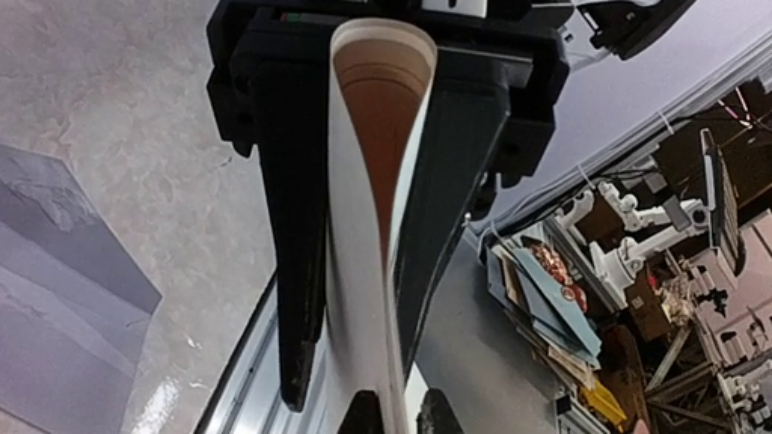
Point to any envelope, then give the depth in centimeters.
=> (14, 282), 26.4 centimeters
Locate any sheet and estimate the distance from the camera (centimeters).
=> (362, 237), 9.8 centimeters
